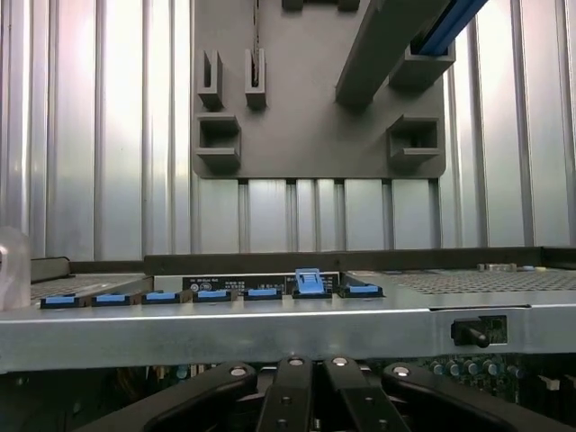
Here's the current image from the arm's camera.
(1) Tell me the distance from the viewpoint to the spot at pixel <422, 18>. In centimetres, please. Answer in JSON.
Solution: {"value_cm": 17}
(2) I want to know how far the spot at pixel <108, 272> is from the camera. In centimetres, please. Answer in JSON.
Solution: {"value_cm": 28}
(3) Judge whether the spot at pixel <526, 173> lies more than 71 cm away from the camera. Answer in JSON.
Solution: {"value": false}
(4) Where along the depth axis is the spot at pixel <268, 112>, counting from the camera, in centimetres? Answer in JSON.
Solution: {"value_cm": 29}
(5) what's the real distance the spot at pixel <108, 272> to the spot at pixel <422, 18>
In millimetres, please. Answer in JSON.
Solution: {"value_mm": 271}
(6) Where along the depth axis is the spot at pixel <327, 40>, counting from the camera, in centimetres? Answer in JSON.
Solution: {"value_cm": 30}
